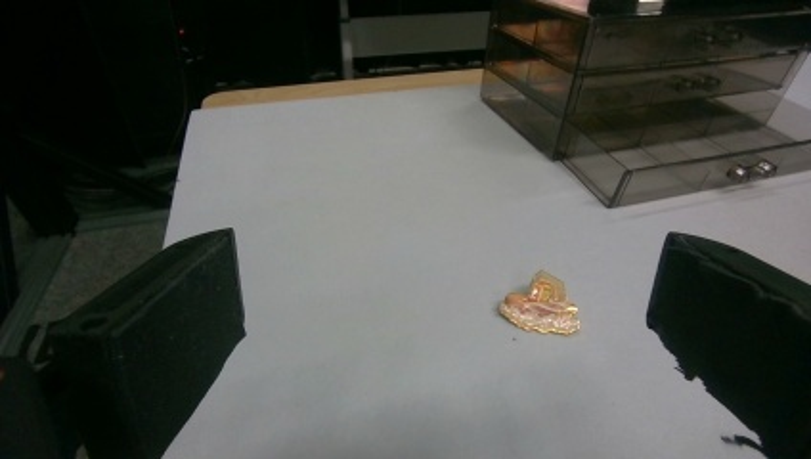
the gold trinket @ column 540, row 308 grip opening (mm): 37
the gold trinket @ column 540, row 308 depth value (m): 0.21
